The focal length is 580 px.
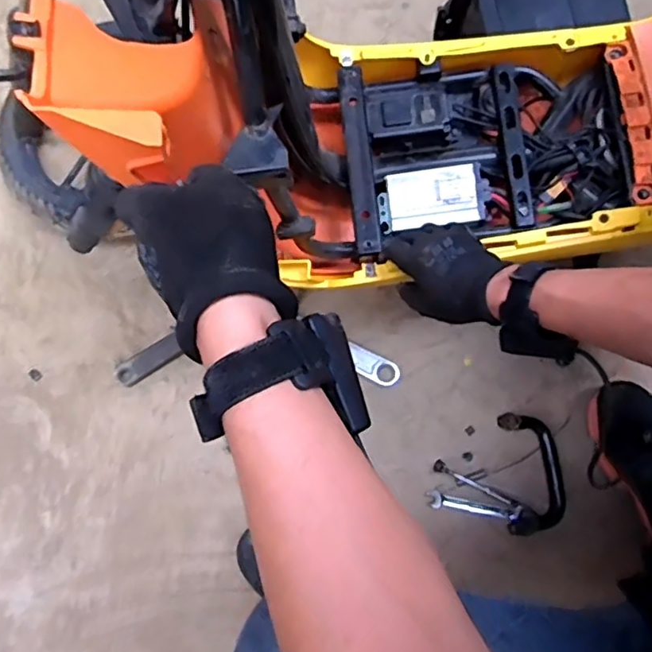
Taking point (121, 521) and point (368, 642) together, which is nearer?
point (368, 642)

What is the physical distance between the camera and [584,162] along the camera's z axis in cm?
63.9

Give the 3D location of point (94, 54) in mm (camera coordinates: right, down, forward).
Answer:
(-144, -168, 359)

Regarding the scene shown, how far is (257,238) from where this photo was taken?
0.288 m

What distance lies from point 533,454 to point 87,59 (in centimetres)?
69.0

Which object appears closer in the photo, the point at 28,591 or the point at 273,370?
the point at 273,370

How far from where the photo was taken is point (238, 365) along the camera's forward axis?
0.826 ft

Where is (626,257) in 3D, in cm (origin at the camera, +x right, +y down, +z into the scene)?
(36.5, -8.3, 70.5)

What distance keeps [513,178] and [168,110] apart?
1.354 feet

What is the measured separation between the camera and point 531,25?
2.565ft

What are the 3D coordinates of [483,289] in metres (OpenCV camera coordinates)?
(0.143, -0.033, 0.526)

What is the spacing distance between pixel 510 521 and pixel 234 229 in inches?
24.67

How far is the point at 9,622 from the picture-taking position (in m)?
0.734

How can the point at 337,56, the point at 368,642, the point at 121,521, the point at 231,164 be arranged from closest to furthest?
the point at 368,642, the point at 231,164, the point at 337,56, the point at 121,521

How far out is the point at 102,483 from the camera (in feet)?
2.571

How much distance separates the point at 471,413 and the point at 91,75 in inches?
24.84

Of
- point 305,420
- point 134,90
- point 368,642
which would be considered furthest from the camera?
point 134,90

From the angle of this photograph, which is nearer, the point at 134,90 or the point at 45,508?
the point at 134,90

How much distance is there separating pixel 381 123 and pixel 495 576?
0.576 meters

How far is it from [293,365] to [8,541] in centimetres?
68.5

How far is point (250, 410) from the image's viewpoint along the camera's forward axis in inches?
9.89

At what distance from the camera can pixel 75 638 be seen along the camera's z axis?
0.726m

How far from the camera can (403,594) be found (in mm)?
235
